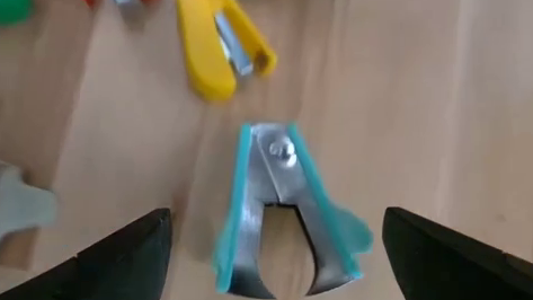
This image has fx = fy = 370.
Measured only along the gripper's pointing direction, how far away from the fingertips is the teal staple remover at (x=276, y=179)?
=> For the fingertips to be even with the teal staple remover at (x=276, y=179), the arm must advance 0.3 inches.
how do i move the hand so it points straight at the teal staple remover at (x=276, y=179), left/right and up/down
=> For the TCP to aim directly at the teal staple remover at (x=276, y=179), the required in-plane correction is 0.1 inches to the left and 0.4 inches up.
